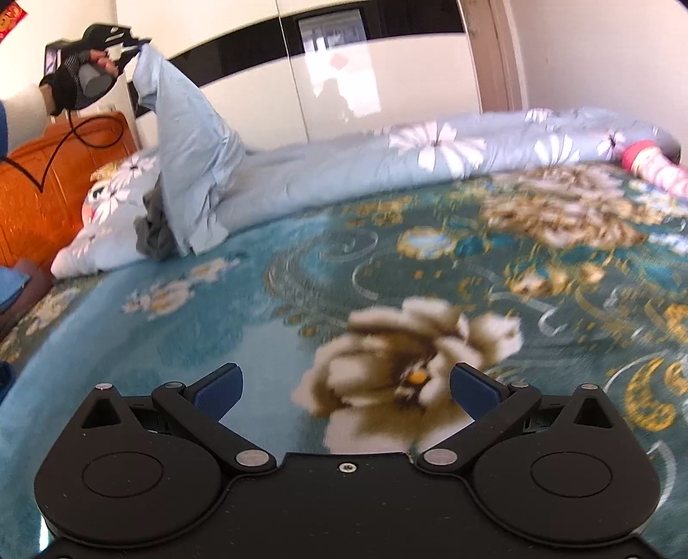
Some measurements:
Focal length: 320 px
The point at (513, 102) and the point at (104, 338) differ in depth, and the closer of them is the point at (104, 338).
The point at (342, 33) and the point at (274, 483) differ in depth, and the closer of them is the point at (274, 483).
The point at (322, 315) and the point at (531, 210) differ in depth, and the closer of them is the point at (322, 315).
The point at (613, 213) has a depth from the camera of 33.7 cm.
